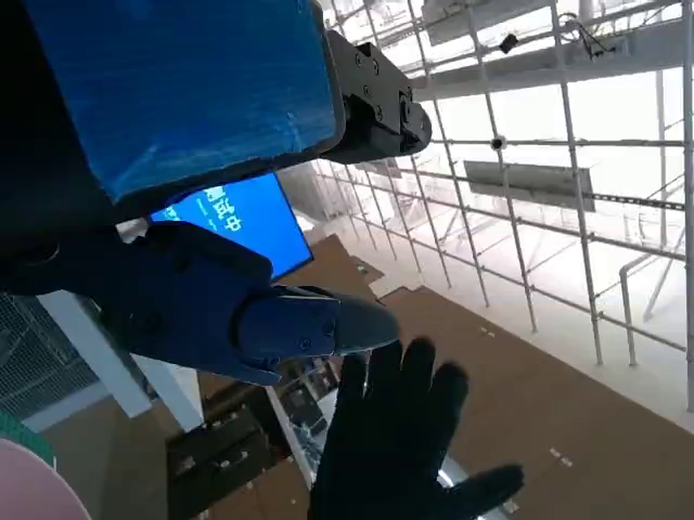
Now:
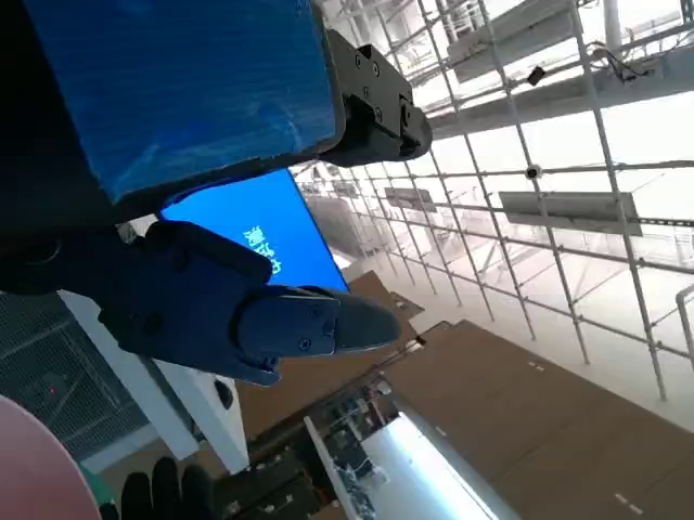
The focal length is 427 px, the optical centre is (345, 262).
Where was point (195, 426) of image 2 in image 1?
[149, 385]
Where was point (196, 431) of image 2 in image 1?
[149, 390]
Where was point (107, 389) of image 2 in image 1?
[54, 346]
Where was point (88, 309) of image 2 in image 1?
hidden
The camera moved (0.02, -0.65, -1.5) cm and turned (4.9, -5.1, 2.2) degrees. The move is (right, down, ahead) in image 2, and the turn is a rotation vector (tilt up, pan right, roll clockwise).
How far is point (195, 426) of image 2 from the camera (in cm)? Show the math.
Match in image 1: (149, 385)
Lens distortion: small
With the camera's turn undone = (149, 385) rotated by (-4.9, 5.1, -2.2) degrees = (194, 427)
Disparity in x = 194 - 195 = -1 px, too small to triangulate
Estimated depth ~ 102.4 cm
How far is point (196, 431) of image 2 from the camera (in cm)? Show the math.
Match in image 1: (149, 390)
Lens distortion: small
With the camera's turn undone = (149, 390) rotated by (-4.9, 5.1, -2.2) degrees = (194, 432)
Disparity in x = 194 - 196 = -2 px, too small to triangulate
Estimated depth ~ 102.1 cm
